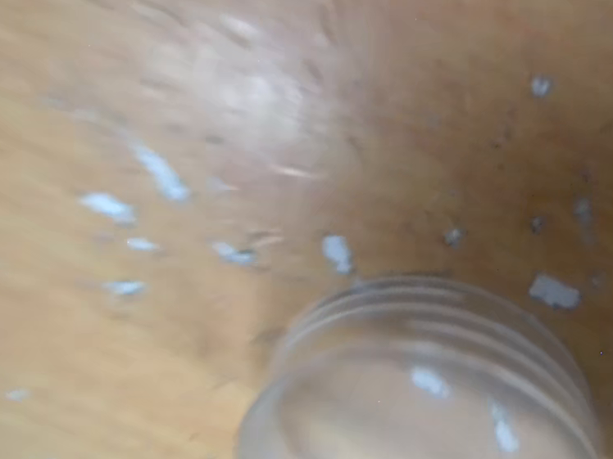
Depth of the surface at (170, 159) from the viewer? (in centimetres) 9.9 cm
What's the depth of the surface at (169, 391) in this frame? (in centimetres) 12.6 cm
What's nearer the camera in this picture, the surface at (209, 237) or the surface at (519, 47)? the surface at (519, 47)
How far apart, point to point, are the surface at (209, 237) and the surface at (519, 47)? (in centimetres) 6.1 cm
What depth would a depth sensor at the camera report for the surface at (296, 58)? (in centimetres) 8.3 cm
